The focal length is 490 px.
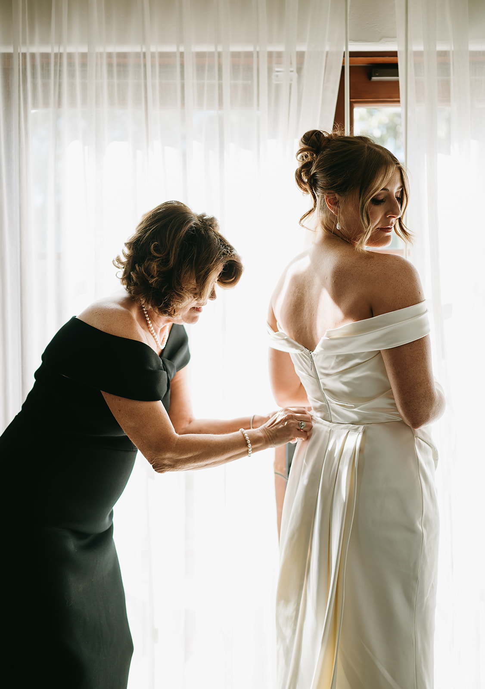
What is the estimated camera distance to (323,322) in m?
1.21

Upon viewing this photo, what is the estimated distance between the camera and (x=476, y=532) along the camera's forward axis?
67.9 inches

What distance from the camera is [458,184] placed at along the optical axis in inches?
66.7

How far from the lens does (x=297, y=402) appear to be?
156 cm

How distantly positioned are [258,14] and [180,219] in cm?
93

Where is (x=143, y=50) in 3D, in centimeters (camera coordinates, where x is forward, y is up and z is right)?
(170, 103, -34)

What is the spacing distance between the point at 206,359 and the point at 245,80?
1.00m

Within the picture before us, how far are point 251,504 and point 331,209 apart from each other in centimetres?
109

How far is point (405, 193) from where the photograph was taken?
1221mm

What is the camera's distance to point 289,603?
4.37 feet

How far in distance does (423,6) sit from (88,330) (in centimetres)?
155

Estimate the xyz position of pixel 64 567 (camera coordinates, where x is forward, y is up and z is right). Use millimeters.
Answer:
(1252, -574, -458)

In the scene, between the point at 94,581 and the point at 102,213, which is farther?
the point at 102,213

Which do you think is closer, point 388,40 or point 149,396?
point 149,396

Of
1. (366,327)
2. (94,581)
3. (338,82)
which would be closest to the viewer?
(366,327)

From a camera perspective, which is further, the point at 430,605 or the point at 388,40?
the point at 388,40

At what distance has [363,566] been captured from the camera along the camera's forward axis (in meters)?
1.18

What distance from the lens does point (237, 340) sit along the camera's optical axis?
1.76 meters

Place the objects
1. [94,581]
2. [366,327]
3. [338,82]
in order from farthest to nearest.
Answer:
[338,82] → [94,581] → [366,327]

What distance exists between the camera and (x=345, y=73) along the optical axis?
63.7 inches

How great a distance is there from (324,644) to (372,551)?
266 mm

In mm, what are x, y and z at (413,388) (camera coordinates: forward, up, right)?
(1126, -102, 395)

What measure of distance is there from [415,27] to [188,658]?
240 cm
